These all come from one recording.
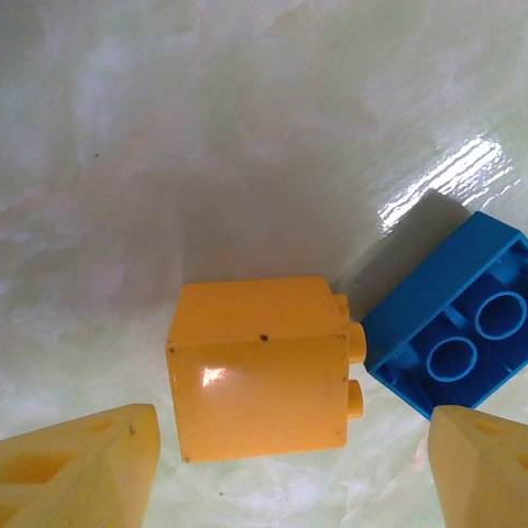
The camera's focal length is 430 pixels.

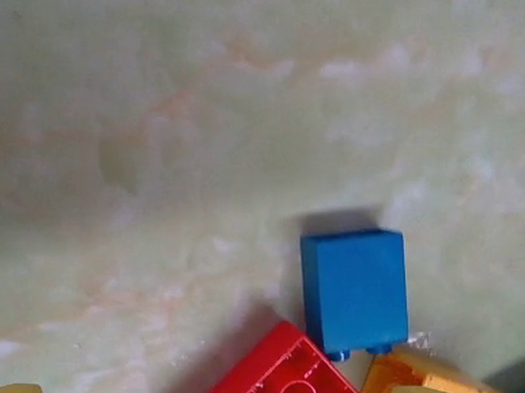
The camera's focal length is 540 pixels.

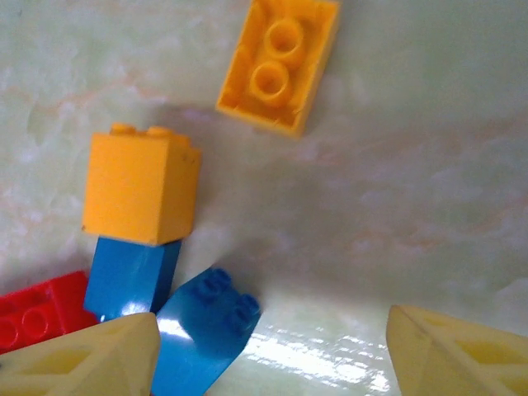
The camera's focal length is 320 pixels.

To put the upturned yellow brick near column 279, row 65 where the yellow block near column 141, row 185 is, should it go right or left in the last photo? Left
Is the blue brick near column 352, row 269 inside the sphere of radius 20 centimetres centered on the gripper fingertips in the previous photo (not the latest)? Yes
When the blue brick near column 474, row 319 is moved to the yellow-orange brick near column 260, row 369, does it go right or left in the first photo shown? Left
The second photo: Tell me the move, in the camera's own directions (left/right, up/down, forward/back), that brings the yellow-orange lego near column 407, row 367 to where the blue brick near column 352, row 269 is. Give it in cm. 2.0 centimetres to the left, then 3.4 centimetres up, then 0.3 centimetres back
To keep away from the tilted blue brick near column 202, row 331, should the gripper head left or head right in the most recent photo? Right
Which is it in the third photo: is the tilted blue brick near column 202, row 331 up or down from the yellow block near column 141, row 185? Down
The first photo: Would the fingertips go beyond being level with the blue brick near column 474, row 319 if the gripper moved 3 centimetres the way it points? Yes
